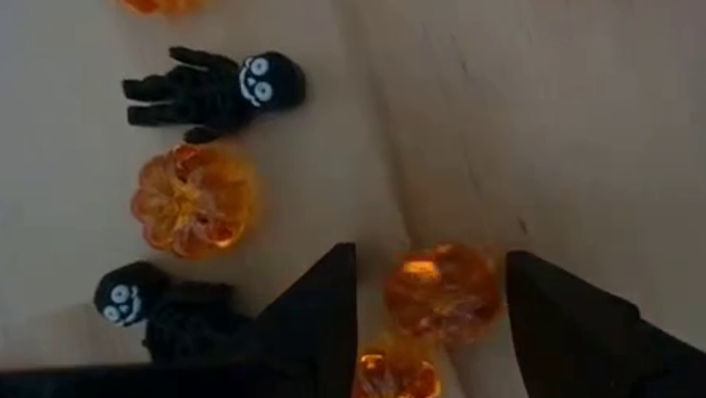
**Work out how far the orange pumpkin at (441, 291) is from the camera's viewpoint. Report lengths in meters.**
0.105 m

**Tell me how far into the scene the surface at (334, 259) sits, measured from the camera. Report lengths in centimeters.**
9.6 cm

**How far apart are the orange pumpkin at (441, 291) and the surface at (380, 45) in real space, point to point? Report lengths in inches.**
2.1 in

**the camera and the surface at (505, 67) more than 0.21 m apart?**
no

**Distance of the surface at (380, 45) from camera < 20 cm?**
yes

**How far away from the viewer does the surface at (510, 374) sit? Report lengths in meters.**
0.111 m

